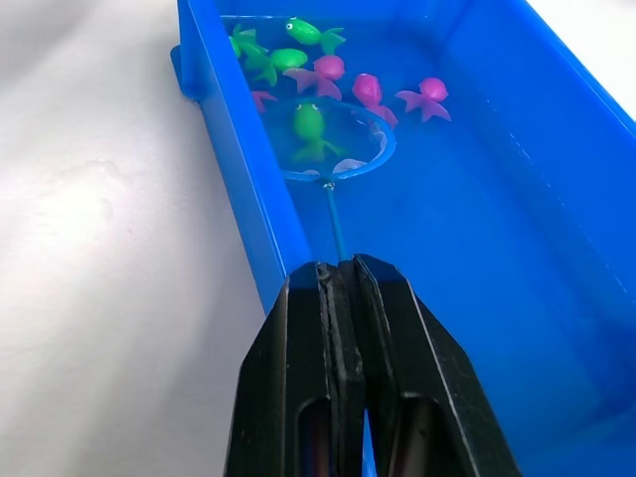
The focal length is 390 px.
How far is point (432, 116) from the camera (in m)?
0.247
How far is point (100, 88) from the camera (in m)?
0.207
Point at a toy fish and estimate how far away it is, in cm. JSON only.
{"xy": [328, 65], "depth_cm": 22.2}
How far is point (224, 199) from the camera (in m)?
0.190
